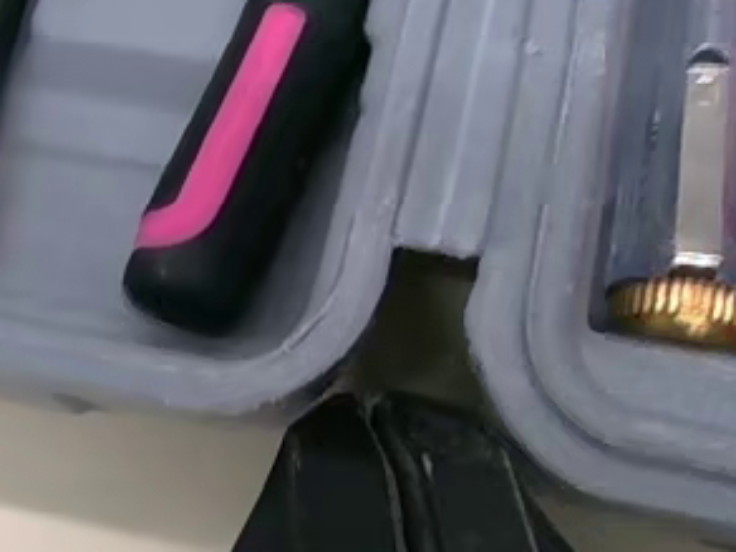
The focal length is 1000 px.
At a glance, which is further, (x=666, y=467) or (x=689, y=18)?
(x=689, y=18)

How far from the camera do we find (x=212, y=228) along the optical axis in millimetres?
92

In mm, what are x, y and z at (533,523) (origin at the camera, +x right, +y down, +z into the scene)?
(13, 19, 76)

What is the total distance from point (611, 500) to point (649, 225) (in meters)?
0.028

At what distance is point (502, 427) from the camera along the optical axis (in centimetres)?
8.7

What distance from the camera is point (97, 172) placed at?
109 mm

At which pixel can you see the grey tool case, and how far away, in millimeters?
(460, 71), 91 millimeters

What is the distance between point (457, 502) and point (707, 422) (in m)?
0.021

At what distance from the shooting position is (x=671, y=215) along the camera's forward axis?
0.299 feet

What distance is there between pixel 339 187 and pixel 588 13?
0.098ft

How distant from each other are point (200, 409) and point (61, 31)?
56 mm

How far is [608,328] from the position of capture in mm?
90

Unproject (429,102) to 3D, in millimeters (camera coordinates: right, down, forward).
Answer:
(5, -15, 90)

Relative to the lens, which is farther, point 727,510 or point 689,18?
point 689,18

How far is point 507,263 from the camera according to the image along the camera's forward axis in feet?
0.274

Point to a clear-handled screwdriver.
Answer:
(712, 46)

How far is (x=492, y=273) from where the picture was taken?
83 mm

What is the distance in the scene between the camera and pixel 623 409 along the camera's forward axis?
79 mm
